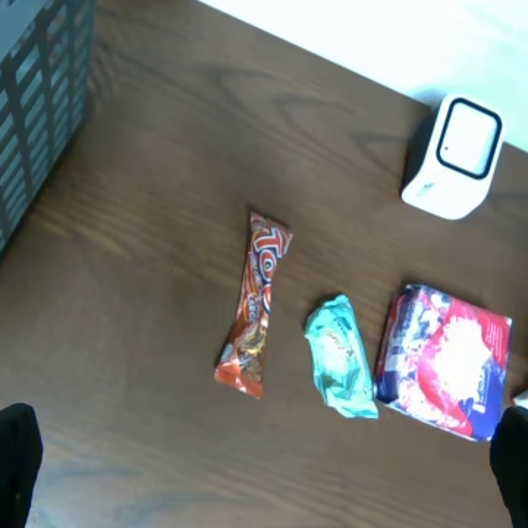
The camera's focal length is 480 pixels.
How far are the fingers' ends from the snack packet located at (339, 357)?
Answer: 38.1 centimetres
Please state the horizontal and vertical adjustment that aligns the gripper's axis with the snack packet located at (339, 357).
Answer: right 7.5 centimetres, down 21.3 centimetres
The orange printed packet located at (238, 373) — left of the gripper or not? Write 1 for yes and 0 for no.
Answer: 1
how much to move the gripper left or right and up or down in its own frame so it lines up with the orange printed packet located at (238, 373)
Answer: left 2.2 centimetres, down 21.4 centimetres
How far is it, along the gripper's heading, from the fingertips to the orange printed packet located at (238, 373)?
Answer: 28.3 centimetres
